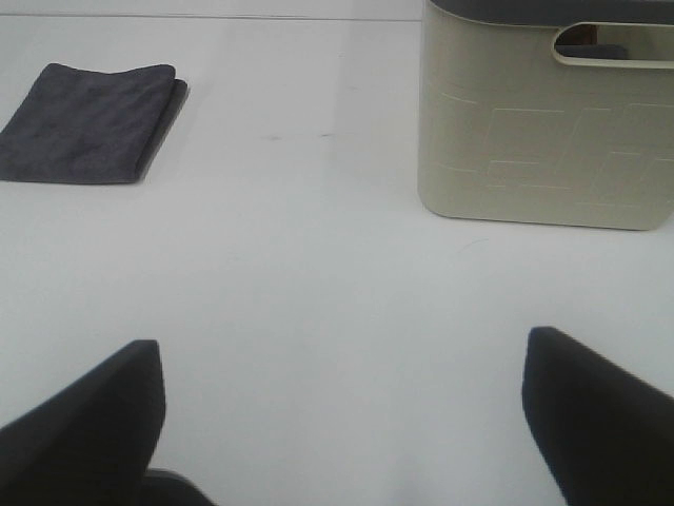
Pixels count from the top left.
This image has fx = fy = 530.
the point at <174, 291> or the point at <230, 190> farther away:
the point at <230, 190>
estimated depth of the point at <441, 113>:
38.2 centimeters
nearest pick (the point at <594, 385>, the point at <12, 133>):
the point at <594, 385>
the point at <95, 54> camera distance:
64.4 centimeters
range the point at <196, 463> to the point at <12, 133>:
38.6 centimeters
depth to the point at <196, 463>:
34.2 centimeters
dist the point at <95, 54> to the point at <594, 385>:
69.2 centimeters
